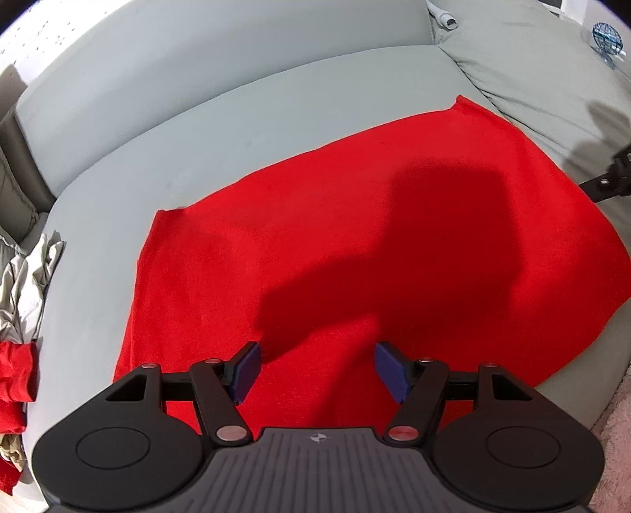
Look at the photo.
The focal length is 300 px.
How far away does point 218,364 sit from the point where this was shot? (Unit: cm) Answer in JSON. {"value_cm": 10.4}
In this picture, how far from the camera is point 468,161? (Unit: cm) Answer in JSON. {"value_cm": 22.3}
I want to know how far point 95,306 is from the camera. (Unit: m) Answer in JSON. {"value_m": 0.255}
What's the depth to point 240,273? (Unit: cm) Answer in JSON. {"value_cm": 21.7}
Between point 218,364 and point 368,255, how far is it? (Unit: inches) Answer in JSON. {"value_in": 5.1}
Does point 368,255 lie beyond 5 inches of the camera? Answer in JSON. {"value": true}
